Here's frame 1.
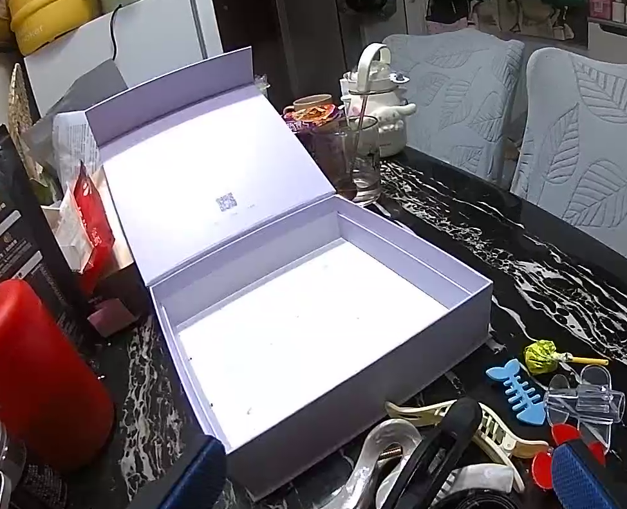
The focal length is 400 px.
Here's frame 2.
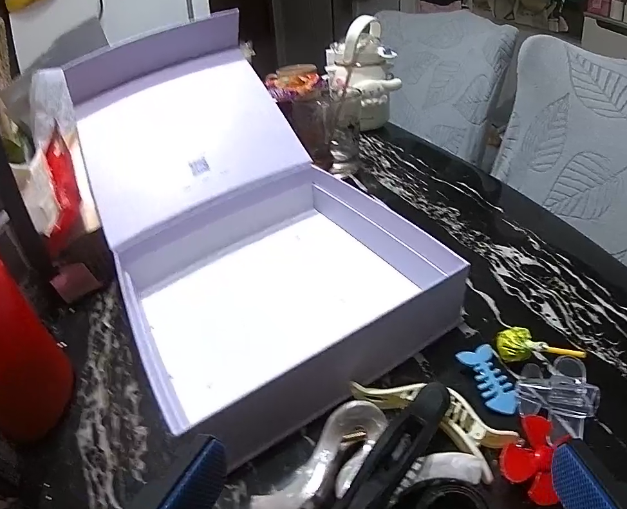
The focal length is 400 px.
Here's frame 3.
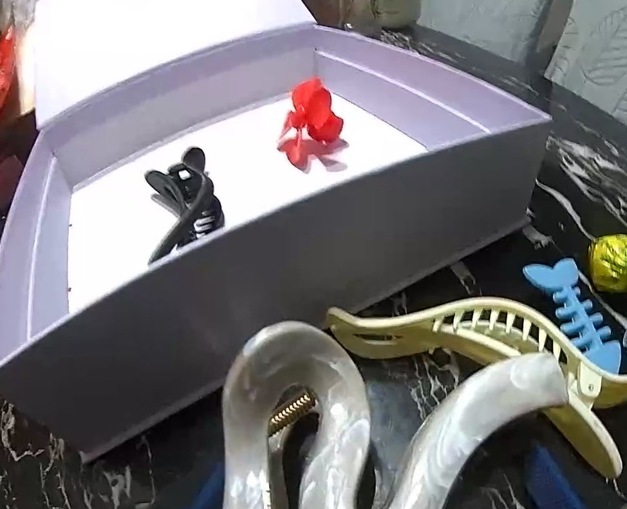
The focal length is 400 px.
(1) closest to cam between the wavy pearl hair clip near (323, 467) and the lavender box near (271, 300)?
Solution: The wavy pearl hair clip.
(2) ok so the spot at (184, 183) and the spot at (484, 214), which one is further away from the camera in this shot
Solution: The spot at (184, 183).
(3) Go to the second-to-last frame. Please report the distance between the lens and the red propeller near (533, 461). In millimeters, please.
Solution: 166 mm.
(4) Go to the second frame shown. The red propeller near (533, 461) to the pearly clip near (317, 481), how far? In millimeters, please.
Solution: 118 mm.
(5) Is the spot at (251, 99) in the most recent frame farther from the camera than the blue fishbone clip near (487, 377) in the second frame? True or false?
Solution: True.
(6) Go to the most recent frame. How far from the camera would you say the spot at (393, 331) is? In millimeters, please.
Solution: 123 mm.
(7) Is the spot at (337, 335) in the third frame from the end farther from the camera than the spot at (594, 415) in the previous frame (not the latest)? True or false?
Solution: True.
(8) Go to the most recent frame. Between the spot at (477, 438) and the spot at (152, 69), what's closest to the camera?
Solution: The spot at (477, 438).
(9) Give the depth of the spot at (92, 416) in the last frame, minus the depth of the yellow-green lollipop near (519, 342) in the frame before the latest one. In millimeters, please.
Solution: -131 mm.
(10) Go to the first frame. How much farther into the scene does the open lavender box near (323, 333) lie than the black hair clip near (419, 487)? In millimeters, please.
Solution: 169 mm.
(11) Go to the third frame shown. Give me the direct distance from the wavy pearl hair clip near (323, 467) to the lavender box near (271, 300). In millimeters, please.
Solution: 57 mm.
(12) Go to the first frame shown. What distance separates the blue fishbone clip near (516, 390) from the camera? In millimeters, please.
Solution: 235 mm.
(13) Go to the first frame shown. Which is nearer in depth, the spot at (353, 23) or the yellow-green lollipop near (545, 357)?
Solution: The yellow-green lollipop near (545, 357).
